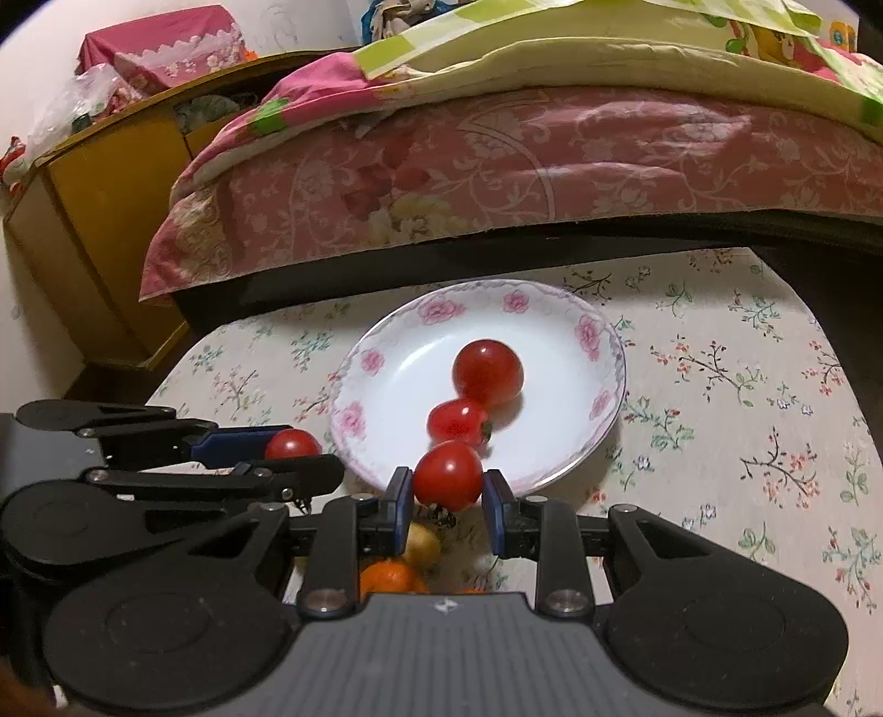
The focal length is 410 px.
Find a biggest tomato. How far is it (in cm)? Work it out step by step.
Location: (448, 471)
Opposite edges: (446, 508), (448, 440)
Span in pixels = sqrt((448 - 446)**2 + (508 - 440)**2) = 68 px
Actual span ~ 2.5 cm
Depth = focal length * actual span / span in pixels = 410 * 2.5 / 68 = 15.1 cm
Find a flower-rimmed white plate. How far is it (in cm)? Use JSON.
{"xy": [393, 374], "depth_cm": 29.2}
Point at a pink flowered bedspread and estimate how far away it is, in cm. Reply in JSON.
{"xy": [455, 167], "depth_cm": 29.3}
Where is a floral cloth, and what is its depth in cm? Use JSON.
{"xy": [740, 434], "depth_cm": 19.9}
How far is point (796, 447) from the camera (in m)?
0.177
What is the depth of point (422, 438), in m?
0.253
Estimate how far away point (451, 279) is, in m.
0.353
